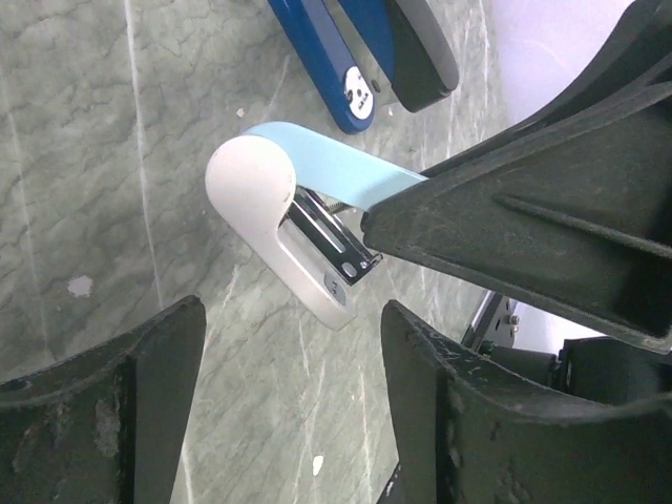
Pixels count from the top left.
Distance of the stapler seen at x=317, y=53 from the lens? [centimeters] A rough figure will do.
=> Roughly 22cm from the viewpoint.
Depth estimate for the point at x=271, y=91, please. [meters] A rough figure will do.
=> Approximately 0.21m.
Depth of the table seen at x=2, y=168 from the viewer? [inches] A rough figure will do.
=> The table seen at x=2, y=168 sits about 5in away.
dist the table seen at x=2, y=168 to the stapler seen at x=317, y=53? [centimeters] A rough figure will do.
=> Straight line: 15cm.
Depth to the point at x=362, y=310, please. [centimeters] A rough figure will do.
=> Approximately 27cm.
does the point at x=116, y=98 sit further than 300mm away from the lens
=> No
